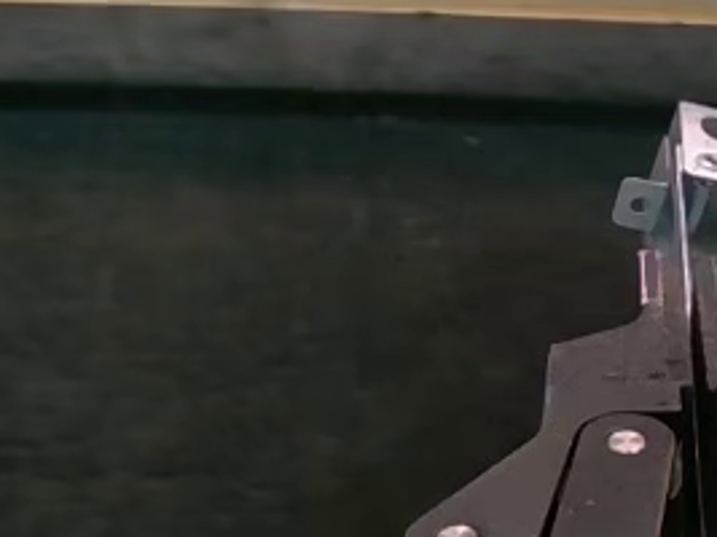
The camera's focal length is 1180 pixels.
Find the depth of the point at (463, 355). Answer in cm.

24.5 cm

does the point at (573, 20) sit further than 50 cm away from the lens
Reply YES or NO.

NO

From where this photo was taken, how far away is the point at (640, 114) (cm)?

26.3 cm

What is the depth value of the point at (476, 361) (cm)?

24.4 cm

please estimate depth for the point at (216, 307)
Answer in cm.

25.3 cm

Say the depth of the point at (492, 320). Answer in cm.

24.8 cm

Give me the range from the camera to the point at (412, 417). Answer in cm.

24.0 cm

Roughly how far is the point at (640, 114) from the point at (492, 320) in the actual scene (cm)?

6.1 cm

